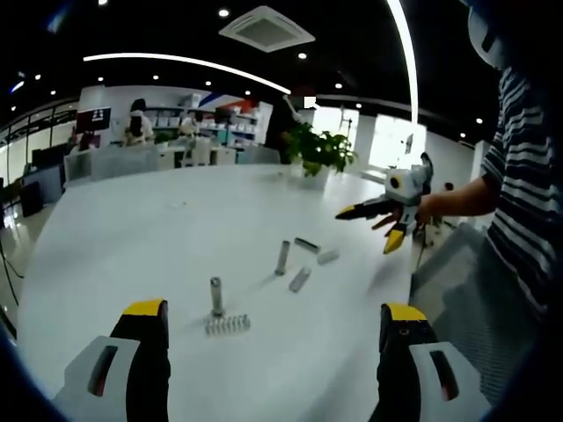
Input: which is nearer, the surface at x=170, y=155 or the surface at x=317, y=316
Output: That would be the surface at x=317, y=316.
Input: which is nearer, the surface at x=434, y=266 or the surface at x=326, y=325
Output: That would be the surface at x=326, y=325.
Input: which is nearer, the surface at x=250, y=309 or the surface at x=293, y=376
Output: That would be the surface at x=293, y=376.
